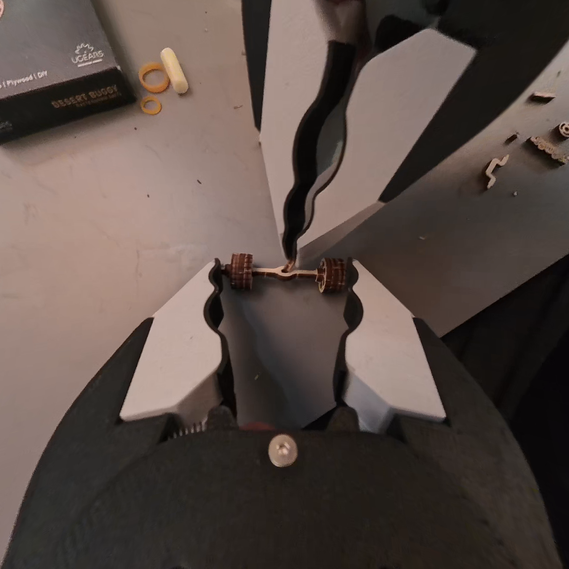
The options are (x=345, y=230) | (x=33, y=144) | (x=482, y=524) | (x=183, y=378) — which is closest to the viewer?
(x=482, y=524)

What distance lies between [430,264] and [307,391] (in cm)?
11.9

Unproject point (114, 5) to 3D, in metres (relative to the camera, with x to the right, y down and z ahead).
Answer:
(-0.122, -0.200, 0.171)

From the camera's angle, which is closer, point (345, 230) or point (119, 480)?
point (119, 480)

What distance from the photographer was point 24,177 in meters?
0.150

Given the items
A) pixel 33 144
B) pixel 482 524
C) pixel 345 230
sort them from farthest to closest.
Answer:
pixel 33 144, pixel 345 230, pixel 482 524

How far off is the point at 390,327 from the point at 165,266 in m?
0.133

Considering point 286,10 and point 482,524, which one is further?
point 286,10

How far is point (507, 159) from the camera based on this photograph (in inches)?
7.15

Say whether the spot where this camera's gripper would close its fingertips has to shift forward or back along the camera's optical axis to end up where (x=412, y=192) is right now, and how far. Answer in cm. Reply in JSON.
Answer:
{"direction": "forward", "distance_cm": 2.0}

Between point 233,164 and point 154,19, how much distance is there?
12.5 cm

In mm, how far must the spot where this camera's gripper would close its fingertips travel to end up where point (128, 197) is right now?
109

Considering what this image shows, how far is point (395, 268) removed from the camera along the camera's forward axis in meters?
0.163

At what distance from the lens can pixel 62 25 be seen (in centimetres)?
14.0

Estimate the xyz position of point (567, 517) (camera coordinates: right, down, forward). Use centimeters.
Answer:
(13.6, 11.2, 11.5)

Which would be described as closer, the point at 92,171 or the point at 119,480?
the point at 119,480

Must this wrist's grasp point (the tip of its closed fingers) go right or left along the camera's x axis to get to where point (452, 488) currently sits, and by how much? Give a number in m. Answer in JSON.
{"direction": "right", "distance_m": 0.031}

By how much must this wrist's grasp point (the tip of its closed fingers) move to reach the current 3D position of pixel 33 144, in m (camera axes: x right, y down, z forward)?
(-0.161, -0.075, 0.002)

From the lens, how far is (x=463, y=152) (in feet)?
0.588

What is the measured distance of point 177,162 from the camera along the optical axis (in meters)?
0.160

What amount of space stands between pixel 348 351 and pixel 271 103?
0.310ft

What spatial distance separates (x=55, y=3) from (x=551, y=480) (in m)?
0.384

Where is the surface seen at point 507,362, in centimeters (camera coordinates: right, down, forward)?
(14.9, 5.2, 16.0)

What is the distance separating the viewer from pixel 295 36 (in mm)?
75

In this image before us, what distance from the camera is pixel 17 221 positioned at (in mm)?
146

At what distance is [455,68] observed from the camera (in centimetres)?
5.8
